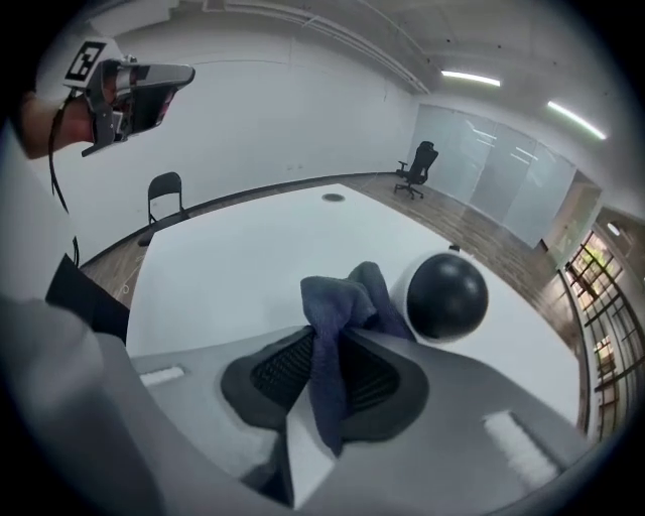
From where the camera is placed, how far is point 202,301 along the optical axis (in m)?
0.156

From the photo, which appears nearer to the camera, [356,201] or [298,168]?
[356,201]

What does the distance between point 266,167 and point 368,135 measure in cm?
229.3

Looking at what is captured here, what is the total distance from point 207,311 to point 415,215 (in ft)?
8.128

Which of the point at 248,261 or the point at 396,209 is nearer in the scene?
the point at 248,261

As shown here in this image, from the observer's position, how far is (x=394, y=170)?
3.787 metres

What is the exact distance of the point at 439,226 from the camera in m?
1.848

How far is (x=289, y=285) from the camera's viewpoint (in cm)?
19.0

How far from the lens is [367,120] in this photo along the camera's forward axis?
8.145 ft

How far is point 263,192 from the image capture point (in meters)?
2.286

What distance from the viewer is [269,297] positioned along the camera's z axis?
174mm

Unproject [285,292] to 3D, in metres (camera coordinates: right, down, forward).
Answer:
(-0.052, 0.048, 0.182)

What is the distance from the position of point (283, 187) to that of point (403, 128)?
350.8cm

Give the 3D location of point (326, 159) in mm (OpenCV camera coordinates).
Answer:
(-24, -1825, 2630)

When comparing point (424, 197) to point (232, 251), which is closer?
point (232, 251)

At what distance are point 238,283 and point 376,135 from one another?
4008 mm

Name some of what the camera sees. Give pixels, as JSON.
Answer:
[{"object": "bunched cloth", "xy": [342, 303]}]

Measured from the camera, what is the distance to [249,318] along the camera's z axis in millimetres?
151
